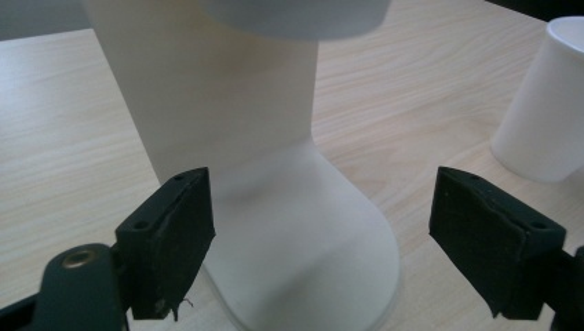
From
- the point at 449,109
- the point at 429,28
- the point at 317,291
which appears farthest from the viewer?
the point at 429,28

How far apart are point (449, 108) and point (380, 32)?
17.5 cm

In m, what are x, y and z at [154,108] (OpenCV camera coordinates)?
(-0.064, -0.027, 0.139)

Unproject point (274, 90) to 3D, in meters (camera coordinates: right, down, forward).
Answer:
(-0.010, -0.043, 0.172)

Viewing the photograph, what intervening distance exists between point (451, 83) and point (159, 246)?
1.094ft

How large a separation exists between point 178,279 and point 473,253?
74mm

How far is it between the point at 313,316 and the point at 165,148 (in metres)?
0.112

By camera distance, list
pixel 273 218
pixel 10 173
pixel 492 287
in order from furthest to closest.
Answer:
1. pixel 10 173
2. pixel 273 218
3. pixel 492 287

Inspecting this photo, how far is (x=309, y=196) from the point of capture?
19.1 cm

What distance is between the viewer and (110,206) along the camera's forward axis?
0.195m

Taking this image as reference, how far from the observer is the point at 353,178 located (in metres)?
0.215

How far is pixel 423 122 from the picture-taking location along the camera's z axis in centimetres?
26.5

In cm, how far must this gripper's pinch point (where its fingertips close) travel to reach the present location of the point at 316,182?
8.5

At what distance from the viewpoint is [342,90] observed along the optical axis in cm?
29.6

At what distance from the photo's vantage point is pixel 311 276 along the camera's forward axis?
0.157m

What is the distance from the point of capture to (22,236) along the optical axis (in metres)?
0.178

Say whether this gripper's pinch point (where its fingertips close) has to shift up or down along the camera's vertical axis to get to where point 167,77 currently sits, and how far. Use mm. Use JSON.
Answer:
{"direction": "up", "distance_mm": 47}

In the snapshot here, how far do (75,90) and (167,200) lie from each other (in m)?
0.285

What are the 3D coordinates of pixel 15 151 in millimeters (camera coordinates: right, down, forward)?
(-211, -11, 227)

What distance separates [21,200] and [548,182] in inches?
14.47

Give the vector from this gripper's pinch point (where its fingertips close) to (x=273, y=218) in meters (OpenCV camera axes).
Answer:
(-0.021, 0.024, 0.065)

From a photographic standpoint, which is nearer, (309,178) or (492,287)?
(492,287)

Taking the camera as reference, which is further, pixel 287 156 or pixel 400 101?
pixel 400 101

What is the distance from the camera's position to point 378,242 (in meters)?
0.172

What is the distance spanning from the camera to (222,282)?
15.3 cm

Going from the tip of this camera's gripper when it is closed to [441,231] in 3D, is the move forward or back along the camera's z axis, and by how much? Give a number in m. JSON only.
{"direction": "back", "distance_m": 0.024}

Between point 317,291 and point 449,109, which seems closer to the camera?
point 317,291
